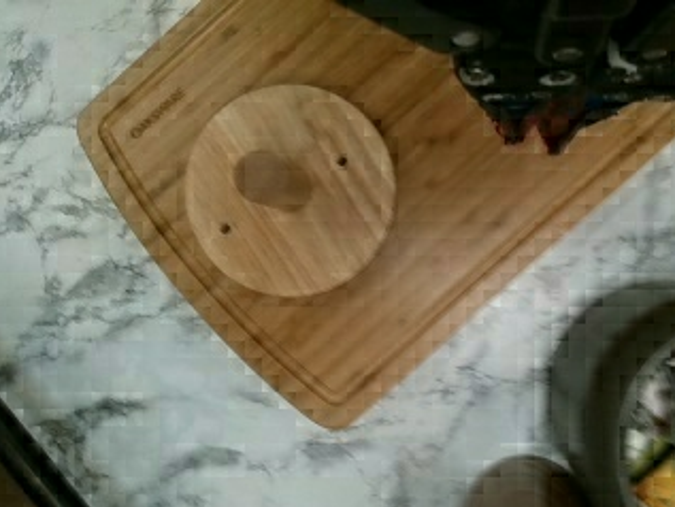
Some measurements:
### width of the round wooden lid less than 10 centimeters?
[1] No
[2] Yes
1

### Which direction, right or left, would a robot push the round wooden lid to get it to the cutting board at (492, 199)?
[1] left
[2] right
2

